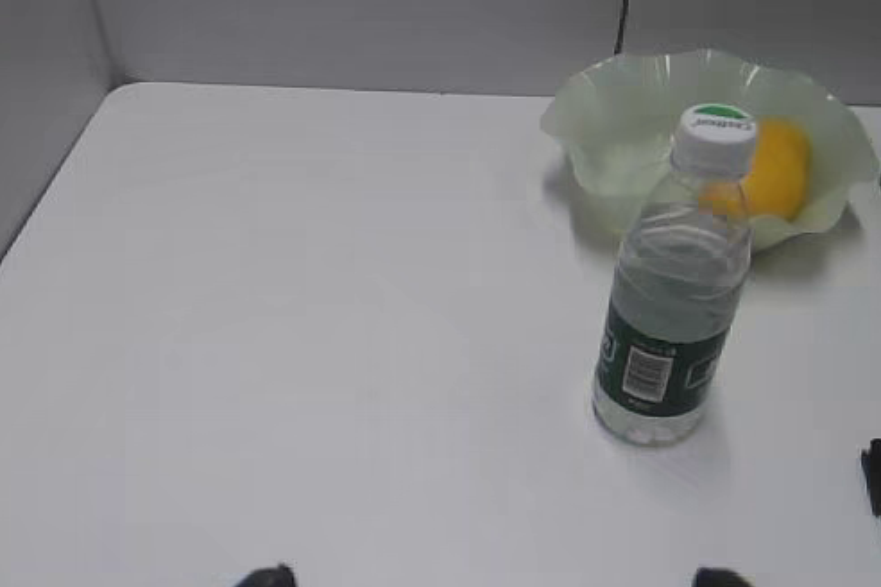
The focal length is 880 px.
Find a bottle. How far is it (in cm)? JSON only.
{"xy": [686, 251], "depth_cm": 37.6}
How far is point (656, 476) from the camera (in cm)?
44.5
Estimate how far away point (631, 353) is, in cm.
41.7
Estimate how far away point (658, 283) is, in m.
0.388
